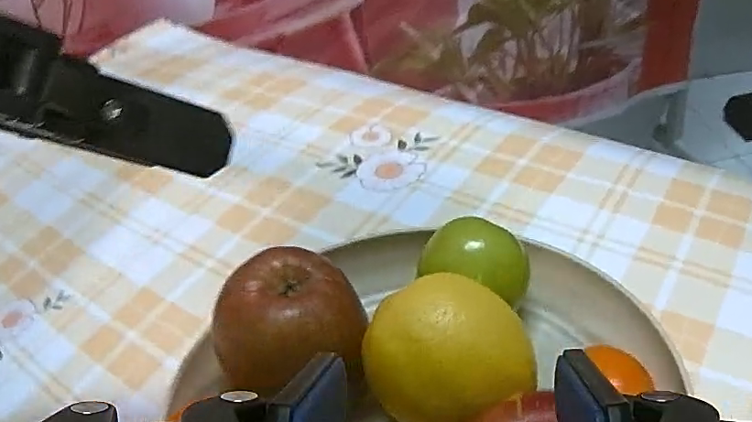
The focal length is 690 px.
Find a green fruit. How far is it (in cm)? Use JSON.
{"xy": [474, 256], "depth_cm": 26.4}
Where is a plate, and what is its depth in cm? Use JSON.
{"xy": [601, 297], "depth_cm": 27.4}
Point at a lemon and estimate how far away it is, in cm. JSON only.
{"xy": [447, 354], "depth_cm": 21.6}
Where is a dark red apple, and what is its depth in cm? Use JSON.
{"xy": [288, 320], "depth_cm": 23.0}
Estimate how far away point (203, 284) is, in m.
0.328
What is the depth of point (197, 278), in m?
0.332
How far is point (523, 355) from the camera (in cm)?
22.2
